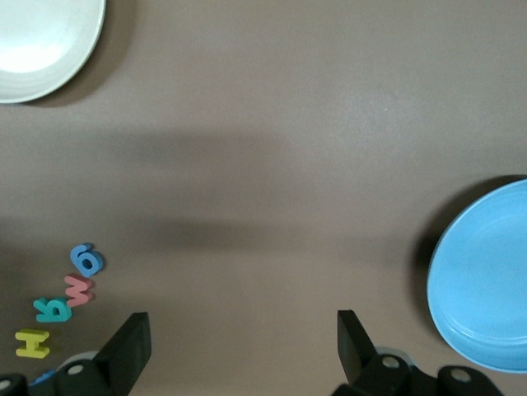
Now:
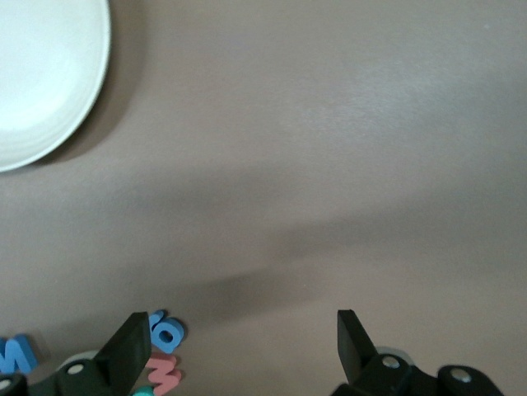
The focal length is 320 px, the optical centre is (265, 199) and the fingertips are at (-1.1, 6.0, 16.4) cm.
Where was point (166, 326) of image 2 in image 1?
[89, 256]
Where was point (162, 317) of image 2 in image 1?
[88, 249]
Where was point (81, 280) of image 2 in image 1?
[33, 202]
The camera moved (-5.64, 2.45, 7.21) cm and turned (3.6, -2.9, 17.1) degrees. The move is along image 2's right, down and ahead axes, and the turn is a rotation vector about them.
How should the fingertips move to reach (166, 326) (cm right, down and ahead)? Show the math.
Same point in image 1: (89, 256)
Lens distortion: small
With the camera's turn undone = (89, 256) rotated by (-3.6, 2.9, -17.1) degrees = (133, 322)
Parallax in x = 133 − 166 = -33 px
Pixels from centre = 133 − 265 = -132 px
Depth = (focal length × move right − pixels from centre × move ahead) ÷ parallax = (320 × (-5.64) − (-132) × 7.21) ÷ (-33) = (-1804.8 − (-951.72)) ÷ (-33) = -853.08 ÷ (-33) = 25.9 cm
Right of the camera = (x − centre x) × depth ÷ focal length = (166 − 265) × 25.9 ÷ 320 = -8.0 cm
Down from the camera = (y − centre y) × depth ÷ focal length = (326 − 199) × 25.9 ÷ 320 = 10.3 cm
From the fingertips = (right, down, depth) − fingertips = (-8.0, 10.3, 25.9) − (-1.1, 6.0, 16.4) = (-6.9, 4.3, 9.5) cm
Would the fingertips close on that exact spot? no
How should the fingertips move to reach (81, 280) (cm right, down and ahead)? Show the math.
Same point in image 1: (33, 202)
Lens distortion: small, but there's too little parallax to triangulate reliably
Depth ≈ 25.7 cm
Right of the camera ≈ -14.9 cm
Down from the camera ≈ 6.6 cm
From the fingertips = (right, down, depth) − fingertips = (-14.9, 6.6, 25.7) − (-1.1, 6.0, 16.4) = (-13.8, 0.6, 9.3) cm
Would the fingertips close on that exact spot? no
